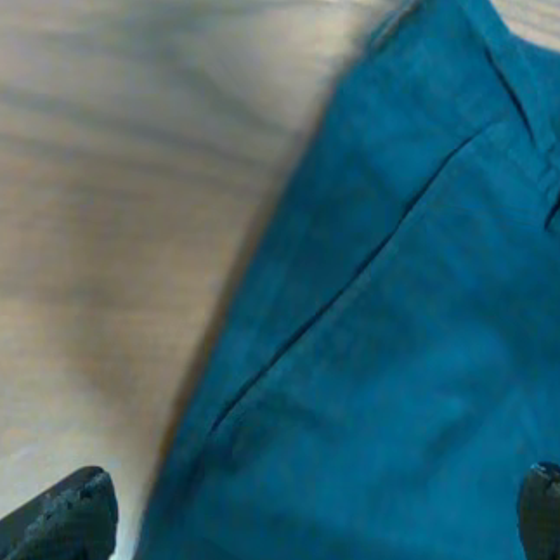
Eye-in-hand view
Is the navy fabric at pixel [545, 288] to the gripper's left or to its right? That's right.
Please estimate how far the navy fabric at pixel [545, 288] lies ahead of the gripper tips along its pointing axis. Close to 164mm.
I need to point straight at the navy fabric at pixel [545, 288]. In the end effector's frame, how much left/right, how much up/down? Move the gripper 104mm right and 39mm down.
